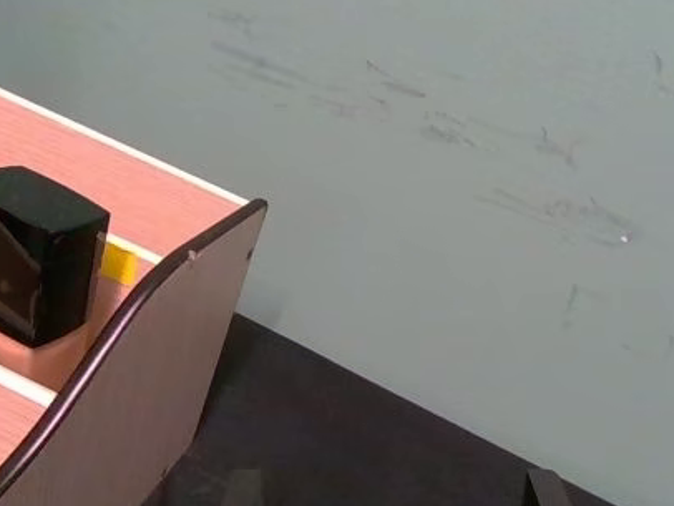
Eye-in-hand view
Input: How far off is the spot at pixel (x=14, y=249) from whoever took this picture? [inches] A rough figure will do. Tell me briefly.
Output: Maybe 7 inches.
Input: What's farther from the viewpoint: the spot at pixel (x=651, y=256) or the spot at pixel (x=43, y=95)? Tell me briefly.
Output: the spot at pixel (x=43, y=95)
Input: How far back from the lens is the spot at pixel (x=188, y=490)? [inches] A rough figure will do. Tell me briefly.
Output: Depth: 12 inches.
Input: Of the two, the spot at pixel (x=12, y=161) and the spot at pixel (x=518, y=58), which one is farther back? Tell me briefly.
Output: It would be the spot at pixel (x=518, y=58).
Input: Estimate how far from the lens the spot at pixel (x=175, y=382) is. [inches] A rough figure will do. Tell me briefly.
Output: Around 10 inches.
